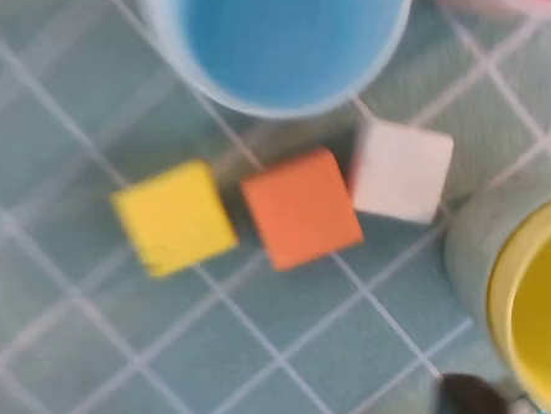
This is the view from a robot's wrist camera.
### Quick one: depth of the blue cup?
30.5 centimetres

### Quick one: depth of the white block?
29.1 centimetres

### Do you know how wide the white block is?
3.5 centimetres

